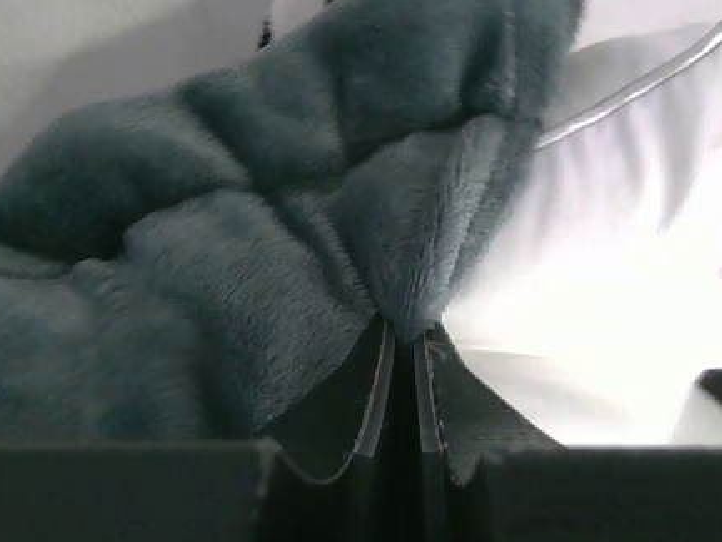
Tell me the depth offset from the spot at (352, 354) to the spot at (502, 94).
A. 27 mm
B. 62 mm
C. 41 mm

A. 27 mm

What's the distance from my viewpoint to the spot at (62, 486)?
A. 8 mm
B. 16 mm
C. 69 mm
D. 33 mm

D. 33 mm

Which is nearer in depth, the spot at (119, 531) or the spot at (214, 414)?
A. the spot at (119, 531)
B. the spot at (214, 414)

A. the spot at (119, 531)

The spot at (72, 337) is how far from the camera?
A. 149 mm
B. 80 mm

A. 149 mm

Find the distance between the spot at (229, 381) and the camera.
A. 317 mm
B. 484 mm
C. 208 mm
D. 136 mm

D. 136 mm

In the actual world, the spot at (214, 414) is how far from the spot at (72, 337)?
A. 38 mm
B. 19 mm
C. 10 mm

A. 38 mm

